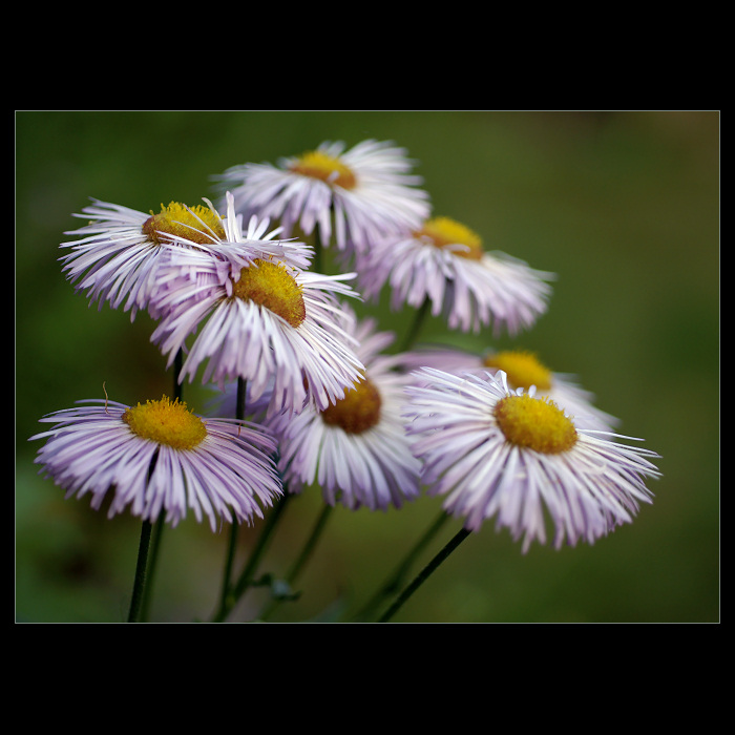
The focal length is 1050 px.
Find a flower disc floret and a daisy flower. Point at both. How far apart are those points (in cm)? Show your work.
Flower disc floret: at (534, 424), depth ≈ 15.8 cm
Daisy flower: at (522, 460), depth ≈ 15.5 cm
Difference in the image plane ≈ 0.6 cm
Depth difference = 15.8 − 15.5 = 0.3 cm
Total distance = √(difference in the image plane² + depth difference²) = √(0.6² + 0.3²) = 0.7 cm
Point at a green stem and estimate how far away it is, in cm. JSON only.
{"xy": [252, 562], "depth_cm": 18.7}
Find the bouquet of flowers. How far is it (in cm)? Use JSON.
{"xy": [330, 375], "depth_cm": 15.7}
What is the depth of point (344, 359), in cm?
16.2
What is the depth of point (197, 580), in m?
0.251
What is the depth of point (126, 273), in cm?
15.8
